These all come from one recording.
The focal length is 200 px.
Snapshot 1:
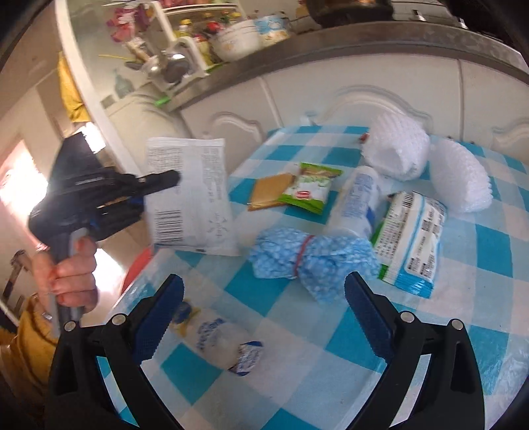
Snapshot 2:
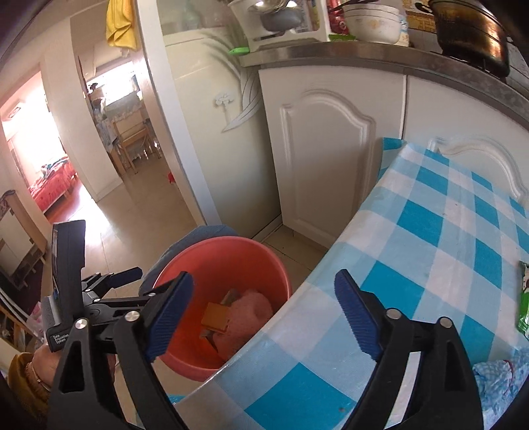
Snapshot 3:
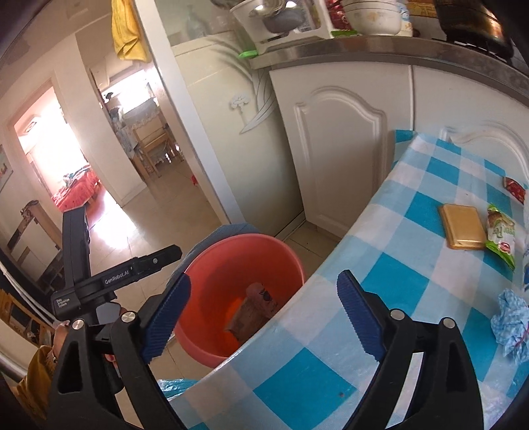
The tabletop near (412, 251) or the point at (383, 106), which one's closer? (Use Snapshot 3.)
tabletop near (412, 251)

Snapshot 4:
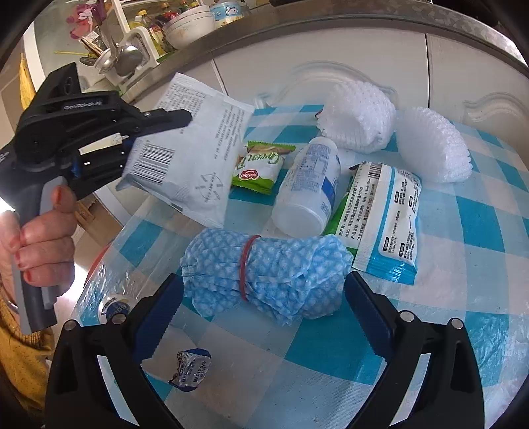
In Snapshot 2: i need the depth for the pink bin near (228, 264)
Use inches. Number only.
14.3

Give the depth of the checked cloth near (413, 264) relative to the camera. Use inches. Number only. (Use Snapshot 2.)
6.0

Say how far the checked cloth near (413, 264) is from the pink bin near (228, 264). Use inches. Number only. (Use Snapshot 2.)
11.8

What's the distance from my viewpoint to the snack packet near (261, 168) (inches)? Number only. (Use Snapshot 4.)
7.6

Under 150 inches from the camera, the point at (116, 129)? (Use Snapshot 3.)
Yes.

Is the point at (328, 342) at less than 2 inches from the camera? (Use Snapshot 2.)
No.

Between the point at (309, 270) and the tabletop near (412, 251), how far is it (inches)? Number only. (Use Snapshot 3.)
27.6

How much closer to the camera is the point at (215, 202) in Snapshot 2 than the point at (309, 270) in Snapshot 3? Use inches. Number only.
5.3

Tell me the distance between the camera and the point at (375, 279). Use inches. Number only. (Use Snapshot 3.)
6.1

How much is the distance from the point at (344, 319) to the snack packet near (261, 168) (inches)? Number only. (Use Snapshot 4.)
5.8

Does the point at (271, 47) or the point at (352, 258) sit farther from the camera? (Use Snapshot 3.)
point at (271, 47)

